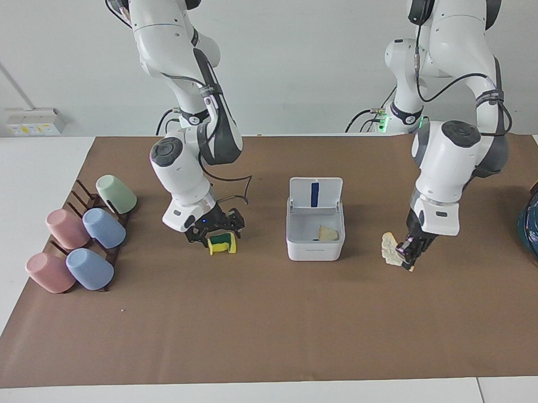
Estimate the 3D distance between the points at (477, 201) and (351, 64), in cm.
99.2
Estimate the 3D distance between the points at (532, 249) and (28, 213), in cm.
146.7
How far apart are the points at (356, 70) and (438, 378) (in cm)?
145.2
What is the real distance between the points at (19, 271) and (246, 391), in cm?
69.1
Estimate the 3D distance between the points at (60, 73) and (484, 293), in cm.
204.4
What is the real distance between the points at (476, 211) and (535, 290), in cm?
26.4
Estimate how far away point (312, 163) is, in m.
1.172
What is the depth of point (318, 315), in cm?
86.9
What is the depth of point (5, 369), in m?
0.780
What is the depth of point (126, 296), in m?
0.889
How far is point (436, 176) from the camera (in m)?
0.630
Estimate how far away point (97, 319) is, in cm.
85.0
